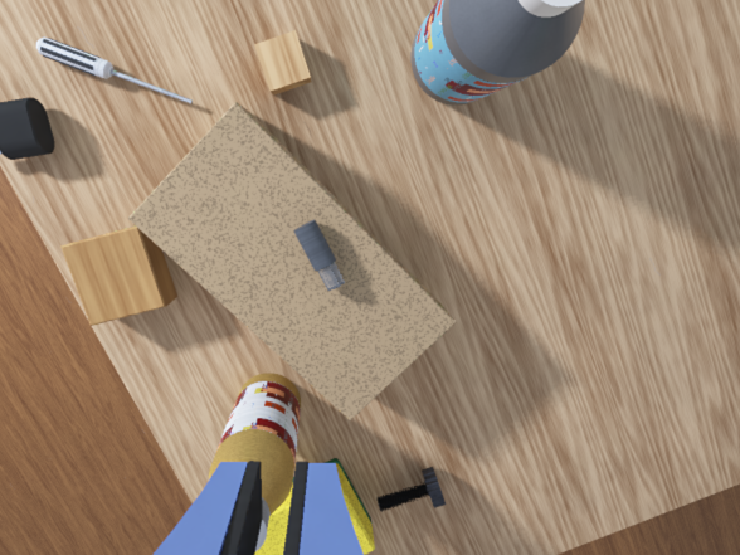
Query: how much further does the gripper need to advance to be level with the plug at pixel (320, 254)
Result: approx. 20.2 cm
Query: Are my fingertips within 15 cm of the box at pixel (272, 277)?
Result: no
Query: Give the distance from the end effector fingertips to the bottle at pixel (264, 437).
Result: approx. 21.8 cm
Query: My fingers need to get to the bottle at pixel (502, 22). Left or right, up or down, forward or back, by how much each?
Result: right: 8.5 cm; up: 11.6 cm; forward: 15.6 cm
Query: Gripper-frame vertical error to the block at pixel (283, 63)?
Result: up: 11.7 cm
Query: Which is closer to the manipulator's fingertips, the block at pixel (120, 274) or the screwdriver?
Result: the block
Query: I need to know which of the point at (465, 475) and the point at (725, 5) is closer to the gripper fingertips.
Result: the point at (465, 475)
